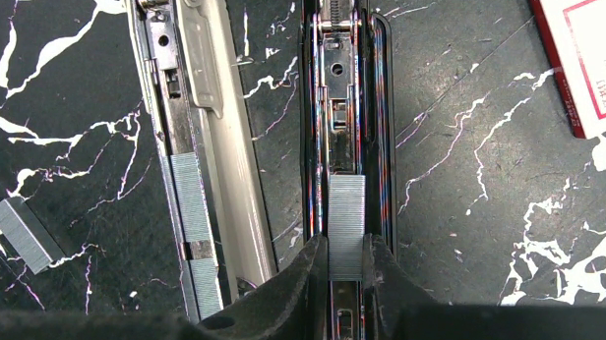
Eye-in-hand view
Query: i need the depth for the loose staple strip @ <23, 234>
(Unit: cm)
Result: It's about 19.4 cm away.
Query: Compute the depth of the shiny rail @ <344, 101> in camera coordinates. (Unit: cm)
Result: Its depth is about 15.0 cm.
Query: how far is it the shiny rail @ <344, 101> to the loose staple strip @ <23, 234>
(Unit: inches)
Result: 6.5 in
